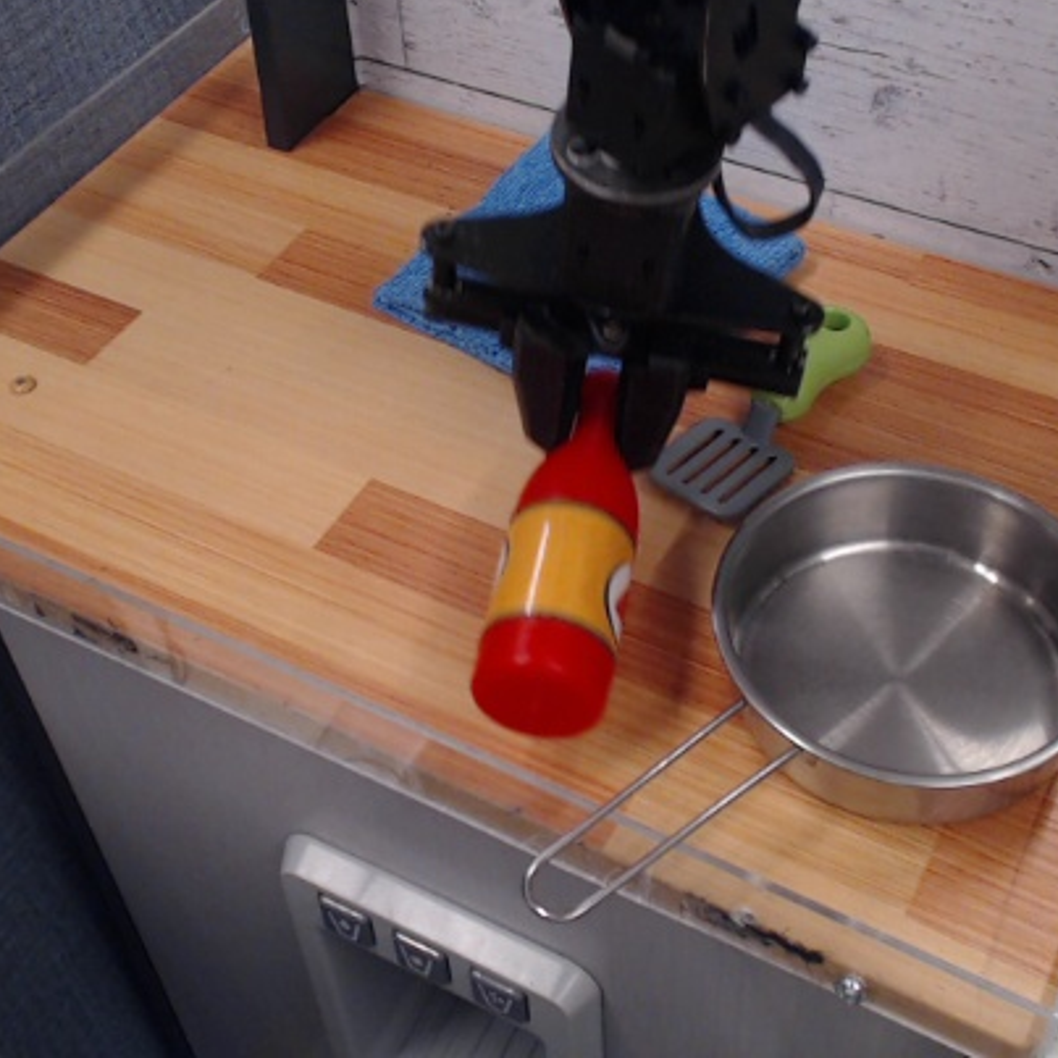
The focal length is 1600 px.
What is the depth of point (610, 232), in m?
0.377
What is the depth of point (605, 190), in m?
0.356
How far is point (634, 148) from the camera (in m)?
0.353
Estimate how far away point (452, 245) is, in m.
0.404
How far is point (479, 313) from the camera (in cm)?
42.0
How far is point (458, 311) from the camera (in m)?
0.421
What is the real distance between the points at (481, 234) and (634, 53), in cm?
8.6
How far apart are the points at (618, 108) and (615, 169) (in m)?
0.016
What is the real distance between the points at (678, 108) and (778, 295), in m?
0.075
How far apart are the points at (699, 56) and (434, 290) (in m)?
0.113
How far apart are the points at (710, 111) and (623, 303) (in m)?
0.068
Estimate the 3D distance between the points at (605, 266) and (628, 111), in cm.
4.9
